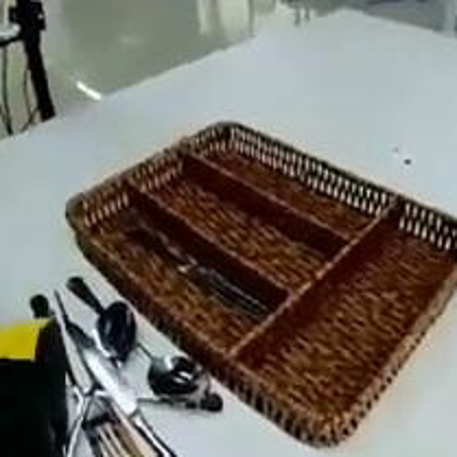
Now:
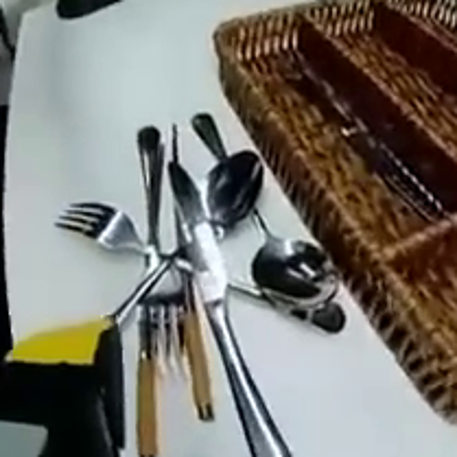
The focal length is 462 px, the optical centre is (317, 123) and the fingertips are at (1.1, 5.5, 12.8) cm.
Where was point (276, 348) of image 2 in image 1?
[185, 431]
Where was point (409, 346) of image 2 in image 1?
[268, 406]
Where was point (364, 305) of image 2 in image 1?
[231, 388]
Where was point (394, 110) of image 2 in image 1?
[211, 247]
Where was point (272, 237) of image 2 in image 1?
[154, 358]
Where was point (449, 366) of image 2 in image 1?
[294, 411]
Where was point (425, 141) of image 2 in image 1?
[239, 264]
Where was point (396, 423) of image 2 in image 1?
out of view
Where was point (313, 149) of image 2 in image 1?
[164, 289]
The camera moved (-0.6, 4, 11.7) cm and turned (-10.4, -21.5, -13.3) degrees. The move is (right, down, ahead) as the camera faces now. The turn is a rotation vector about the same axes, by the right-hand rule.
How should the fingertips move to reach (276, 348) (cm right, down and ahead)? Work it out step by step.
Same point in image 1: (185, 431)
Lens distortion: too large to triangulate
Depth by eye ~ 22.5 cm
Right of the camera ~ -2.2 cm
Down from the camera ~ 12.0 cm
From the fingertips = (right, down, depth) - fingertips = (-2.2, 12.0, 22.5) - (1.1, 5.5, 12.8) = (-3.3, 6.5, 9.7) cm
Would the fingertips close on that exact spot? no
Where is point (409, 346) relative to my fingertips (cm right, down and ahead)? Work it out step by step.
Same point in image 1: (268, 406)
Lens distortion: too large to triangulate
Depth by eye ~ 20.3 cm
Right of the camera ~ 4.5 cm
Down from the camera ~ 10.8 cm
From the fingertips = (right, down, depth) - fingertips = (4.5, 10.8, 20.3) - (1.1, 5.5, 12.8) = (3.4, 5.3, 7.5) cm
Would the fingertips close on that exact spot? no
